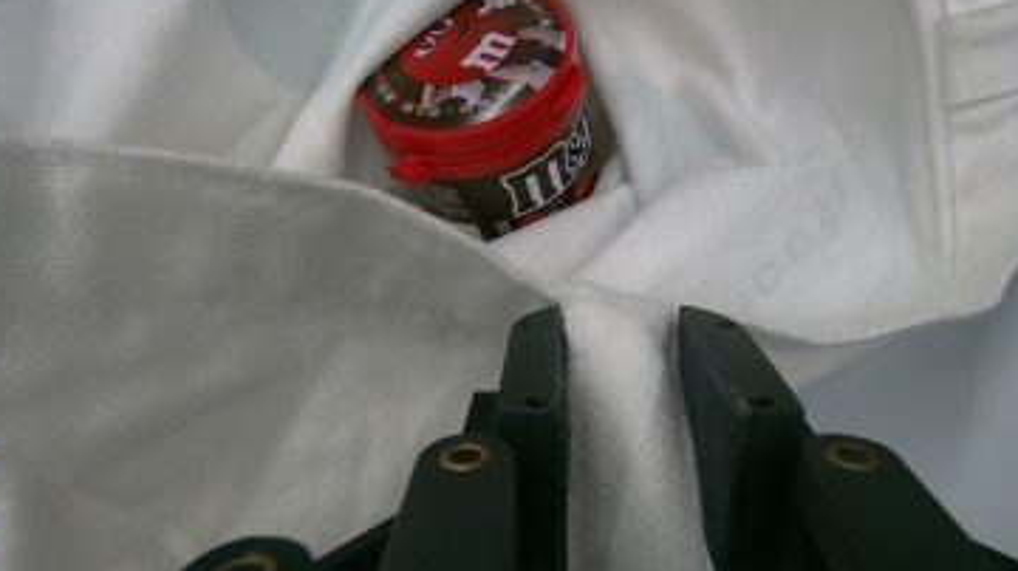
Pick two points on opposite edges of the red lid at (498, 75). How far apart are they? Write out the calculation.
True size ≈ 6.1 cm
Edge pixels: (390, 151), (569, 26)
Size in pixels = √((569 − 390)² + (151 − 26)²) = 218 px
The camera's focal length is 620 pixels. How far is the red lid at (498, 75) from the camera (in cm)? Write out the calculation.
Depth = focal length × true size / size in pixels = 620 × 6.1 / 218 = 17.3 cm
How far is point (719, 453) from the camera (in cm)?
8.1
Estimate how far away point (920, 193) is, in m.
0.164
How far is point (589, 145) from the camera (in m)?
0.198
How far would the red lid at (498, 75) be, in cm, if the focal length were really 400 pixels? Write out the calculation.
Depth = focal length × true size / size in pixels = 400 × 6.1 / 218 = 11.2 cm
